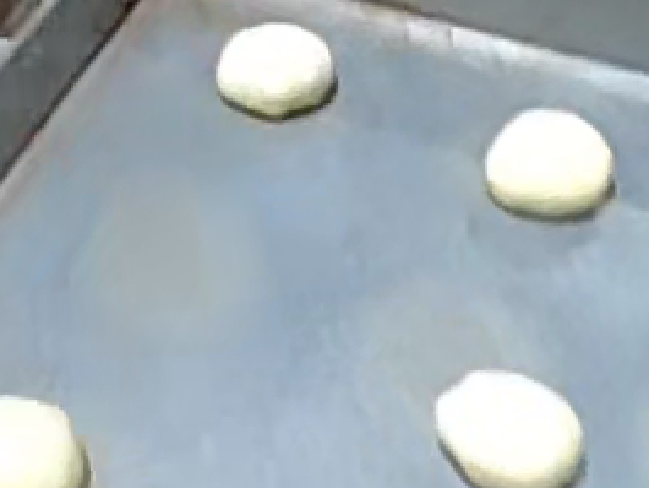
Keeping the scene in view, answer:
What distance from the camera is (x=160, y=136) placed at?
660 mm

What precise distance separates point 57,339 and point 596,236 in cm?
25.2

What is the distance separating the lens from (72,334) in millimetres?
581

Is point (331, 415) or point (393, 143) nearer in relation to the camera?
point (331, 415)

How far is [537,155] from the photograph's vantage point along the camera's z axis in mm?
654

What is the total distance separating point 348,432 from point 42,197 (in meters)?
0.180

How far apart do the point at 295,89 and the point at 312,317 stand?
0.132 m

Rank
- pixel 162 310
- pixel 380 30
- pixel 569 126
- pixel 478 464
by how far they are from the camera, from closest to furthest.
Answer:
pixel 478 464, pixel 162 310, pixel 569 126, pixel 380 30

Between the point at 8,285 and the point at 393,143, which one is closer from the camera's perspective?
the point at 8,285

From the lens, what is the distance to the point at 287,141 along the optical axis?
0.668 m

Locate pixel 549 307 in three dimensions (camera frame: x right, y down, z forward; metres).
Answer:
(0.098, 0.028, 0.617)

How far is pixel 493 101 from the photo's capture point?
0.688m

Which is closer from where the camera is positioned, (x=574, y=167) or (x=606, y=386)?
(x=606, y=386)

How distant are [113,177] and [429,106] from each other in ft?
0.535

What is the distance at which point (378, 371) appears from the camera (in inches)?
23.20

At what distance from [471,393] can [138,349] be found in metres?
0.142

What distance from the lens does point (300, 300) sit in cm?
61.1

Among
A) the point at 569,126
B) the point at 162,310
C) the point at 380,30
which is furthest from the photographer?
the point at 380,30

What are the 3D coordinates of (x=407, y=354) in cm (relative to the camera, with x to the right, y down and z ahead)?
(3.5, 4.7, 59.6)

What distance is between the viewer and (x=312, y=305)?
0.610 meters

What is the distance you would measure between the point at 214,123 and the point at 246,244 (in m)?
0.073

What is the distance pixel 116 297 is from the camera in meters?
0.599

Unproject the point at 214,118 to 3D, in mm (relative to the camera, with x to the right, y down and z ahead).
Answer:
(-54, -62, 670)
